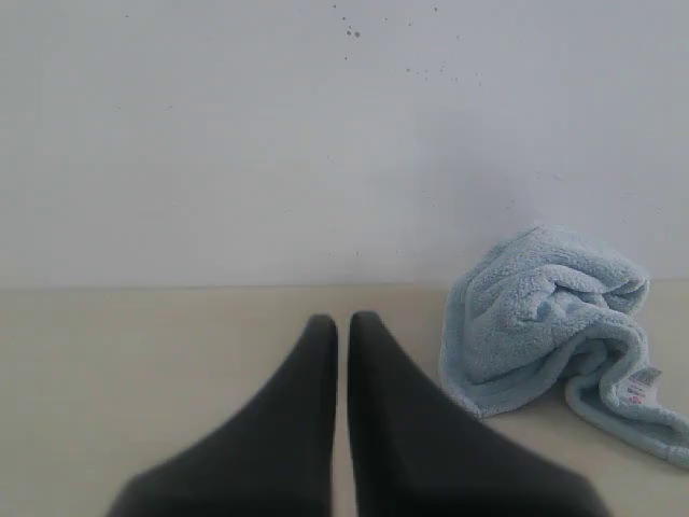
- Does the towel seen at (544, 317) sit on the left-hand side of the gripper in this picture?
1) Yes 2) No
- 2
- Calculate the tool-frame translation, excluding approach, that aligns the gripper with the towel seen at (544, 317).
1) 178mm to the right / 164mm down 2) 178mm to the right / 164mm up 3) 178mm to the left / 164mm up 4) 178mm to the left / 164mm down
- 1
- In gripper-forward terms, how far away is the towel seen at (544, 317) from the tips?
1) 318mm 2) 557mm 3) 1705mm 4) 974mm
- 1
